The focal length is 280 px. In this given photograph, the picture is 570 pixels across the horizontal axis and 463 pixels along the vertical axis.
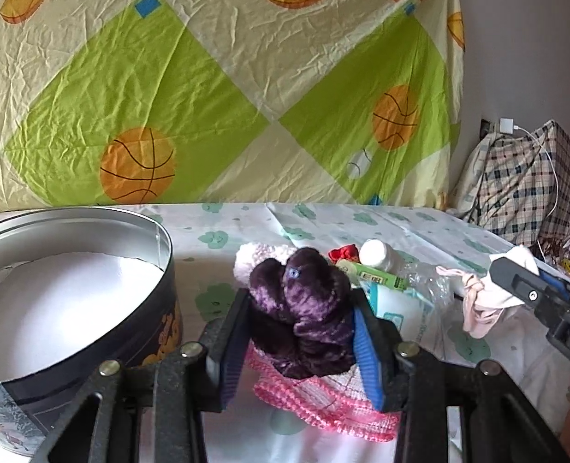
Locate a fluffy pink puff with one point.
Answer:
(257, 260)

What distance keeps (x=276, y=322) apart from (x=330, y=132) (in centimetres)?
52.1

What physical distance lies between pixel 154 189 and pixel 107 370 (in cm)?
47.0

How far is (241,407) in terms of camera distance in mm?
153

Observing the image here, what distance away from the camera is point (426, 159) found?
63.0 cm

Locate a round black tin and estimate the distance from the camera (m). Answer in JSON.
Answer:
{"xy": [91, 352], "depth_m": 0.100}

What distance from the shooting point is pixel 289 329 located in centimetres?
10.6

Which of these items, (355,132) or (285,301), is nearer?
(285,301)

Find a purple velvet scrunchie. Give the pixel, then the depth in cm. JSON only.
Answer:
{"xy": [303, 311], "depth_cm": 9.8}

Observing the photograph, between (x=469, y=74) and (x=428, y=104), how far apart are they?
240 millimetres

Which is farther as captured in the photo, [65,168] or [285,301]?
[65,168]

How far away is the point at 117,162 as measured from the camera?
42.4cm

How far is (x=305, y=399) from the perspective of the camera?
5.69 inches

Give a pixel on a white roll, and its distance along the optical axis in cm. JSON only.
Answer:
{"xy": [375, 253], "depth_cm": 26.3}

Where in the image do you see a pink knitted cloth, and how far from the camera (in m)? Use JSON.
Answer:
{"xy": [331, 403], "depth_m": 0.146}

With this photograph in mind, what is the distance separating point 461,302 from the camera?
25.9 cm

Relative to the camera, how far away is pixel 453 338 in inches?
8.65

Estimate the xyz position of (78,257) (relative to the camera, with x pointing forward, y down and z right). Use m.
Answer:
(0.272, 0.033, -0.250)

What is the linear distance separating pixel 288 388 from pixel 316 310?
8.4 centimetres

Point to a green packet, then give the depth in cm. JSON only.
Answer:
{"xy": [368, 274], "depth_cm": 23.7}

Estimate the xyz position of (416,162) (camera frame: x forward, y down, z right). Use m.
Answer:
(0.637, -0.173, 0.327)

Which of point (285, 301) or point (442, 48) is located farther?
point (442, 48)

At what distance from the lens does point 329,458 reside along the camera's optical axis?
0.120 metres
